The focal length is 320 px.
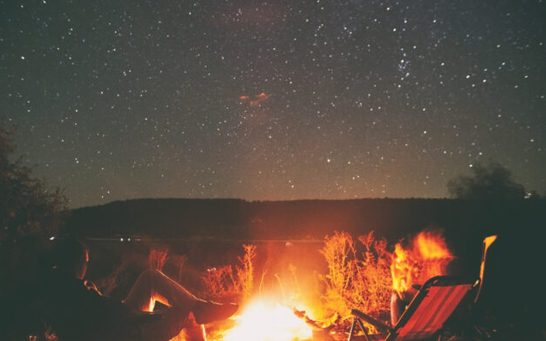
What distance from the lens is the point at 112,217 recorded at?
102ft

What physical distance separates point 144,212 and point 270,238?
50.2 feet

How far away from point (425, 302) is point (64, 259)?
297 centimetres

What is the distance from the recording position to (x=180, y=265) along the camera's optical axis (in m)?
11.9

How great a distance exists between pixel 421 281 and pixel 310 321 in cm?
161

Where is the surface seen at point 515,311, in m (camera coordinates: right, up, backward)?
(3.69, -2.16, -4.90)

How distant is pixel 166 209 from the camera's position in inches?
1373

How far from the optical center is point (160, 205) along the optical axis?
35.4 metres

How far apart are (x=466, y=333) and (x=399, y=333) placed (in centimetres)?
190

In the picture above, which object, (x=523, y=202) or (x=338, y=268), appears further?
(x=523, y=202)

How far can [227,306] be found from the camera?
275cm

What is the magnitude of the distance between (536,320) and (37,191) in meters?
8.19

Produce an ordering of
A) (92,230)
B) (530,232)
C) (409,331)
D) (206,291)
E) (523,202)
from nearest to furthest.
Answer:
(409,331) < (206,291) < (530,232) < (523,202) < (92,230)

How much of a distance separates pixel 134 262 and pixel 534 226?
71.4ft

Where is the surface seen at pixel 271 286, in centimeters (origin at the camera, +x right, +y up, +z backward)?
(-3, -211, -565)

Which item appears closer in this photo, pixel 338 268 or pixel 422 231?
pixel 422 231

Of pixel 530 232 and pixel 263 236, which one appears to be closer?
pixel 530 232

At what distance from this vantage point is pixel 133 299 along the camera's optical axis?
9.30 feet

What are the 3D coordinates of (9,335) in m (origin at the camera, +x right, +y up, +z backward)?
(-2.84, -1.77, -3.17)

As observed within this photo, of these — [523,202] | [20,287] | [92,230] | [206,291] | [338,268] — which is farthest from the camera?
[92,230]

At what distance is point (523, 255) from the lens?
1118 centimetres

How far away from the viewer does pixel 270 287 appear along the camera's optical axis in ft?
18.5

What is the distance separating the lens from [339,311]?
6.04 m
